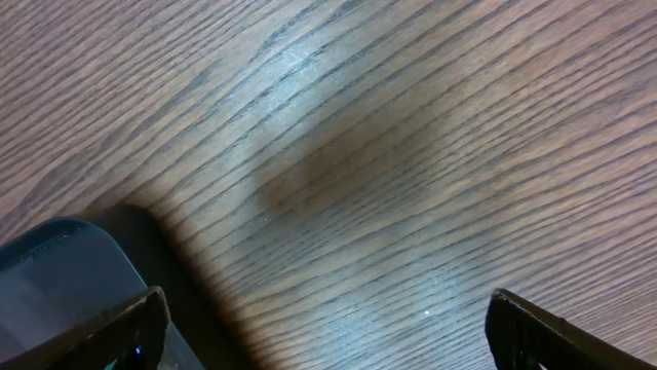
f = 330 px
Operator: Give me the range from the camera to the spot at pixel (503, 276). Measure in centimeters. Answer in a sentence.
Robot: The camera's distance to the spot at pixel (503, 276) comes out to 19.6 centimetres.
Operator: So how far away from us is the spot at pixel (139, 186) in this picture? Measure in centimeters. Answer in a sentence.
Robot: Along the camera's viewing axis, the spot at pixel (139, 186) is 18.8 centimetres out.
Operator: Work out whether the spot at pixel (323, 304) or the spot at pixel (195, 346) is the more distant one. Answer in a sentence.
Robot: Depth comparison of the spot at pixel (323, 304) and the spot at pixel (195, 346): the farther is the spot at pixel (323, 304).
